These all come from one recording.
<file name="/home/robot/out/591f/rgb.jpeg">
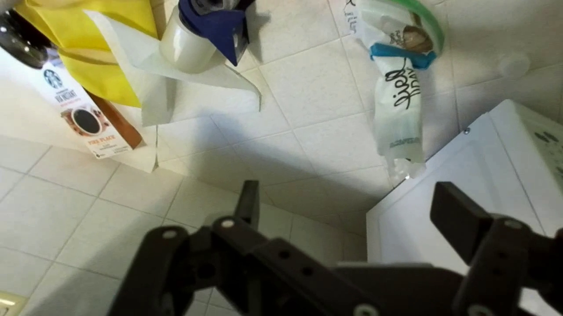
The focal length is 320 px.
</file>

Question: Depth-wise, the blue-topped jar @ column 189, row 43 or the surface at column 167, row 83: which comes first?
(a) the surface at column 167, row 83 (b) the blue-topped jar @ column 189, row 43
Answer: b

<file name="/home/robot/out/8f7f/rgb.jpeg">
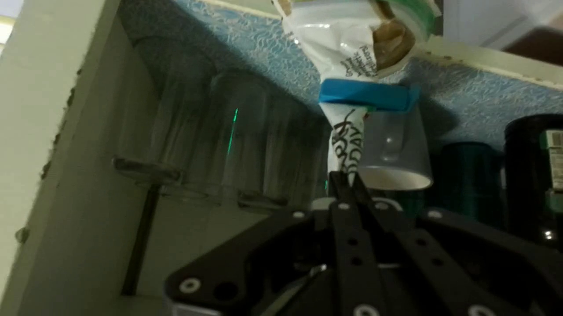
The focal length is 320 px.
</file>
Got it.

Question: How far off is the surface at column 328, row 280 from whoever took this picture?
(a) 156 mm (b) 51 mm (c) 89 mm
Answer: c

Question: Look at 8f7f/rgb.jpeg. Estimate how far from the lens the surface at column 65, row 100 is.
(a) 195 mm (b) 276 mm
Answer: a

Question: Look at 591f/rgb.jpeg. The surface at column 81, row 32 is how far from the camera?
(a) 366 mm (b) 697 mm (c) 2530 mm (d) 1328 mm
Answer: a

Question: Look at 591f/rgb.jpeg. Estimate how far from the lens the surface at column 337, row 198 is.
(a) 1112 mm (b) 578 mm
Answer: b

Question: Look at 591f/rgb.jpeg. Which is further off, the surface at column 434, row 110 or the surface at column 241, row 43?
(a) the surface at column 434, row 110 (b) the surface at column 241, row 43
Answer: a

